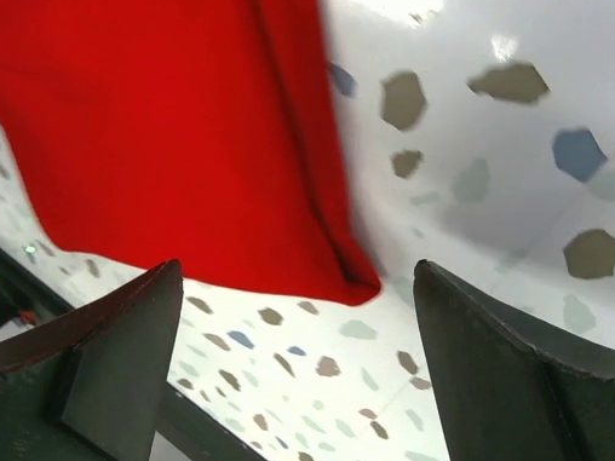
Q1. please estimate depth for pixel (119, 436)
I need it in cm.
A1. roughly 9.8 centimeters

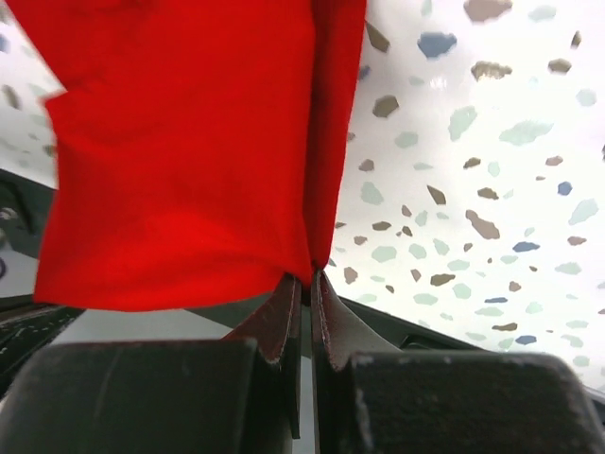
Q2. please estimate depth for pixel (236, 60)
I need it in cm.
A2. roughly 22.1 centimeters

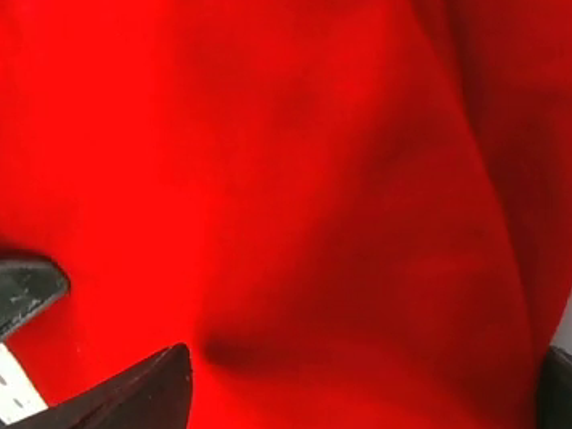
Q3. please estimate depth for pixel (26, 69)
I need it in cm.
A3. roughly 18.1 centimeters

